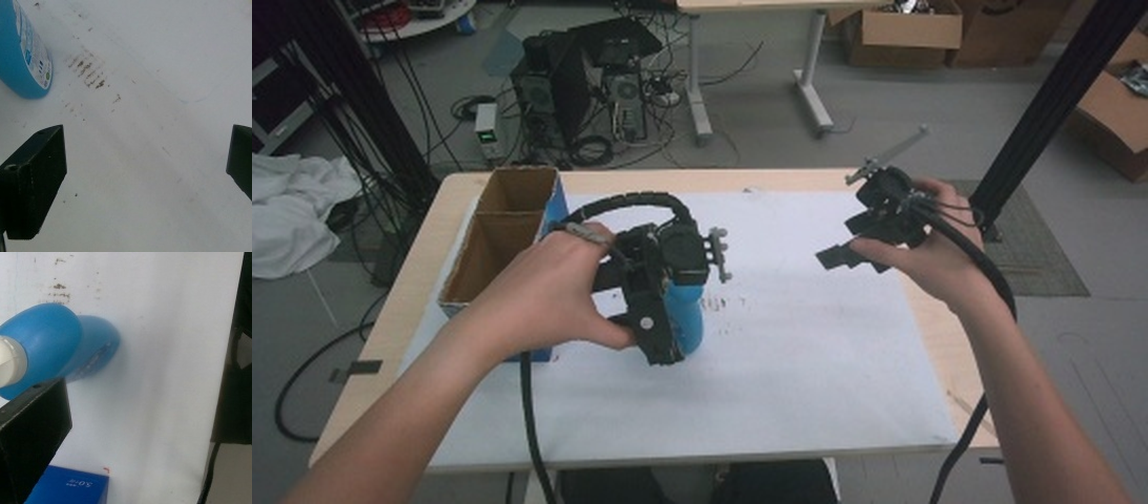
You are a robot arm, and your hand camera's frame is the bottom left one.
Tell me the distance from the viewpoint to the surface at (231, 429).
429 mm
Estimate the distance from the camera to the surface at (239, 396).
421 mm
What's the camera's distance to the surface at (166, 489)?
342 mm
